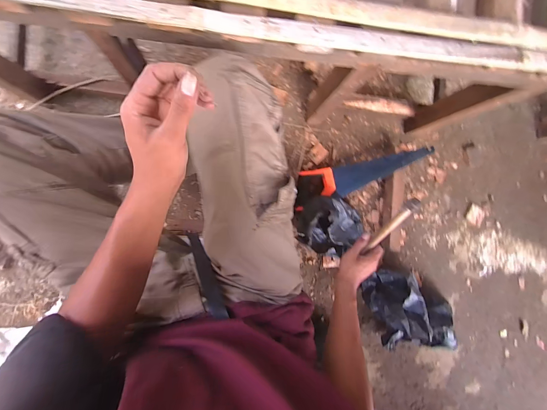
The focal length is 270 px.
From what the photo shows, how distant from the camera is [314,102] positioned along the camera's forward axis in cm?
81.6

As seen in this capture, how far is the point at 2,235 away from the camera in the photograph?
37.9 cm

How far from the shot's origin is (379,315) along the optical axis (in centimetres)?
79.8

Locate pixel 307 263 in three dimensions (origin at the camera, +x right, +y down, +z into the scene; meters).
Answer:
(0.107, 0.186, 0.857)

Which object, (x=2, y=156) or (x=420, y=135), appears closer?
(x=2, y=156)

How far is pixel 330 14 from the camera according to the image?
39.3cm

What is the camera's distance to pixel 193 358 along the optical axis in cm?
31.4

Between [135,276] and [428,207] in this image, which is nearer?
[135,276]

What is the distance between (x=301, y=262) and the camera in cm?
85.4

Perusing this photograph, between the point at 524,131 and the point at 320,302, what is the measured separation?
90.4cm

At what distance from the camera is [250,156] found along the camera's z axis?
37.7 centimetres

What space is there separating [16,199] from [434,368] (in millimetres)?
1183

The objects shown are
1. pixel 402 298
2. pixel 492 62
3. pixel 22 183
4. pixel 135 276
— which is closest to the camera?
pixel 135 276

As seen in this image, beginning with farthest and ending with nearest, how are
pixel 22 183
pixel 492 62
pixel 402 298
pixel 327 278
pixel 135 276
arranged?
1. pixel 327 278
2. pixel 402 298
3. pixel 492 62
4. pixel 22 183
5. pixel 135 276

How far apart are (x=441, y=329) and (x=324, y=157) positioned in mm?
593

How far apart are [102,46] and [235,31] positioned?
0.765ft

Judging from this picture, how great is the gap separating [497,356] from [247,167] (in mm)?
1160

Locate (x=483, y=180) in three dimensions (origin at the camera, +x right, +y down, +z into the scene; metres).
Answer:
(0.696, -0.080, 0.899)

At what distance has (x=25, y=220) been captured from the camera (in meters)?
0.38

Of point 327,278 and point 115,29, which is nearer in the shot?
point 115,29

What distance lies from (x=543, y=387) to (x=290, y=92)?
1342 mm

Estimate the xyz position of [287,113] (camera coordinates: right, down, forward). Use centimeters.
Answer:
(4.3, -28.1, 83.4)

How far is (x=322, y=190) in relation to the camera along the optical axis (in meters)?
0.84
